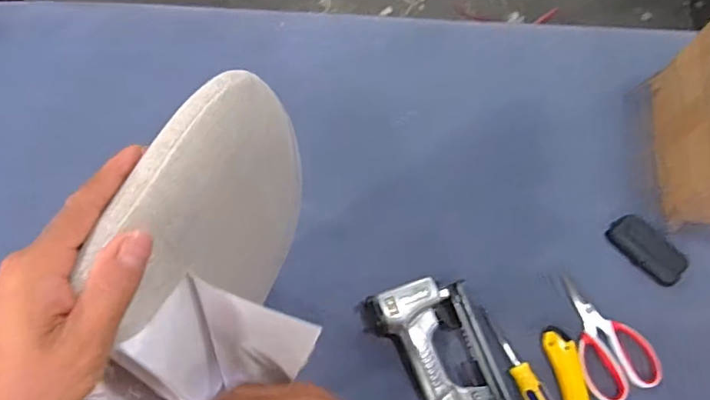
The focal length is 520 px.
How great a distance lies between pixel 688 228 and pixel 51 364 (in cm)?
79.2

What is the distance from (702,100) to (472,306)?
15.89 inches

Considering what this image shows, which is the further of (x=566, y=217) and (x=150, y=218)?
(x=566, y=217)

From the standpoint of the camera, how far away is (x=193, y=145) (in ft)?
0.953

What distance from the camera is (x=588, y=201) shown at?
776 mm

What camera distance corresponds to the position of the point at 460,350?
2.248 feet

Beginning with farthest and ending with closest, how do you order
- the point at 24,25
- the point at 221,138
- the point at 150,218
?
the point at 24,25 > the point at 221,138 > the point at 150,218

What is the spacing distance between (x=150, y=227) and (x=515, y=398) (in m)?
0.560

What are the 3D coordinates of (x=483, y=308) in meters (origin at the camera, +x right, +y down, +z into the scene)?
(0.178, 0.152, 0.733)

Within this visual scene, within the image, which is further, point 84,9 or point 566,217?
point 84,9

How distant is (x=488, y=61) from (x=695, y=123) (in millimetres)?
286

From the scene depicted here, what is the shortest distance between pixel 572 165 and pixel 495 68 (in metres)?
0.179

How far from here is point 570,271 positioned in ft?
2.472

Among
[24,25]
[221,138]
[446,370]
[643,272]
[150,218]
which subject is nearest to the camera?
[150,218]

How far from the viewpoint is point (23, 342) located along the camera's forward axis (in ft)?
0.744

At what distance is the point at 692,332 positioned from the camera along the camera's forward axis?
2.452 ft

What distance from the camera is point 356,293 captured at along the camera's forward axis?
2.422ft

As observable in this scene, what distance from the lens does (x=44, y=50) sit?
0.839 metres

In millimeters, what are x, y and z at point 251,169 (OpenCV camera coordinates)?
(-71, -20, 355)

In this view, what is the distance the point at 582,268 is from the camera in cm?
75.4

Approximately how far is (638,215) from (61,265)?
76.0cm

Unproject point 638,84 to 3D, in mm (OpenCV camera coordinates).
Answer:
(430, -174, 842)

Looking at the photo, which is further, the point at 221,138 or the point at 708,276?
the point at 708,276
